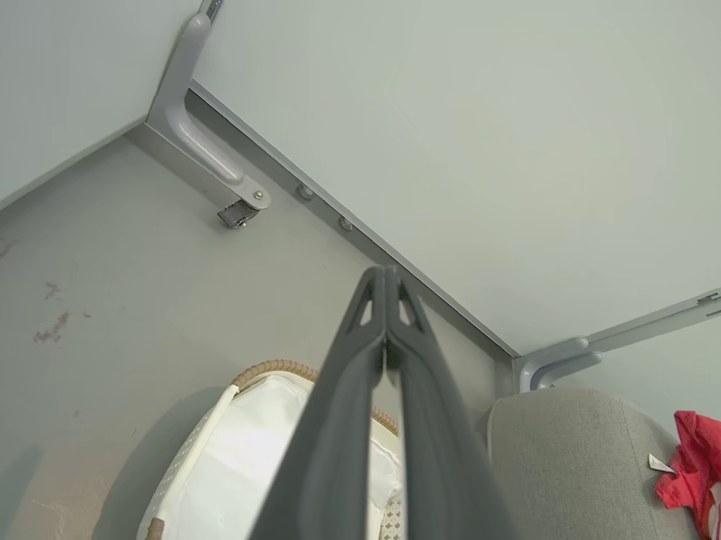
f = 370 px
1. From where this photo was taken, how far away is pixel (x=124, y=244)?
It's about 49.2 centimeters away.
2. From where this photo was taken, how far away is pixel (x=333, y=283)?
It's about 70.3 centimeters away.
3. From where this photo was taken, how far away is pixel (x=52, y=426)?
It's about 37.2 centimeters away.
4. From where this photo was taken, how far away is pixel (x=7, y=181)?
It's about 33.8 centimeters away.
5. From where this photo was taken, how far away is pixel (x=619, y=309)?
It's about 71.6 centimeters away.
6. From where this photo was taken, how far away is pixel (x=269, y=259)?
It's about 63.3 centimeters away.
